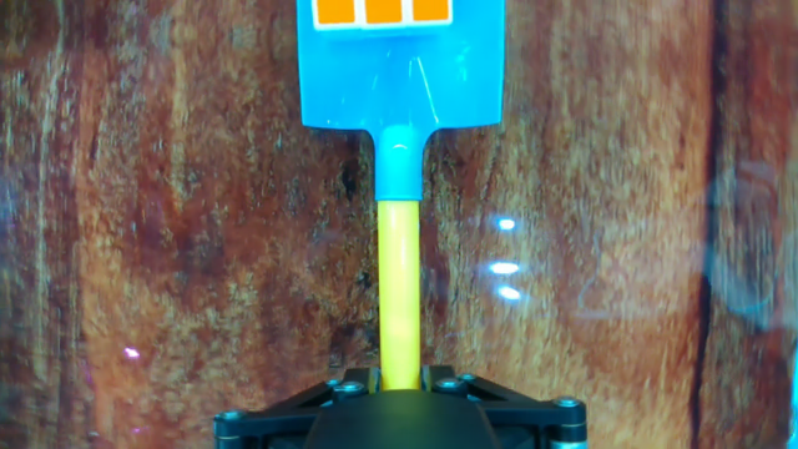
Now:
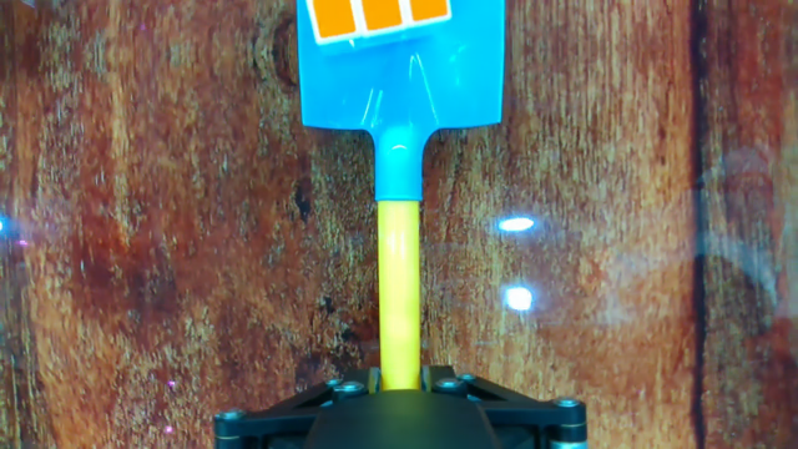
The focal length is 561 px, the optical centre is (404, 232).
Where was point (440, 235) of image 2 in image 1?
[475, 221]
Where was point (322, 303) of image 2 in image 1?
[360, 278]
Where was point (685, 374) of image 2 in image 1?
[687, 367]
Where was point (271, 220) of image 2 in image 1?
[318, 196]
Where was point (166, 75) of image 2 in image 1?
[228, 55]
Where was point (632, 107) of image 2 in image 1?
[657, 116]
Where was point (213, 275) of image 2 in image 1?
[261, 244]
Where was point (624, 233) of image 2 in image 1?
[642, 232]
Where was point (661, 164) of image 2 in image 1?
[680, 170]
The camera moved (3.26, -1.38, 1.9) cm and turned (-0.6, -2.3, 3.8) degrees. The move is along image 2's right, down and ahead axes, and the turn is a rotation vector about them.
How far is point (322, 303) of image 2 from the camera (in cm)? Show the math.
Match in image 1: (360, 278)
Lens distortion: small
Corrected for the turn = (360, 278) rotated by (0.6, 2.3, -3.8) degrees = (386, 274)
Shift in x = 386 - 322 = 64 px
Pixels from centre = 386 - 404 = -18 px
Depth = (focal length * move right - pixels from centre * move ahead) / shift = (561 * 3.26 - (-18) * 1.9) / 64 = (1828.86 - (-34.2)) / 64 = 1863.06 / 64 = 29.1 cm
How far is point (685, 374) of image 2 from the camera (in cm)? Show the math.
Match in image 1: (687, 367)
Lens distortion: small
Corrected for the turn = (687, 367) rotated by (0.6, 2.3, -3.8) degrees = (724, 344)
Shift in x = 724 - 685 = 39 px
Pixels from centre = 724 - 404 = 320 px
Depth = (focal length * move right - pixels from centre * move ahead) / shift = (561 * 3.26 - 320 * 1.9) / 39 = (1828.86 - 608) / 39 = 1220.86 / 39 = 31.3 cm
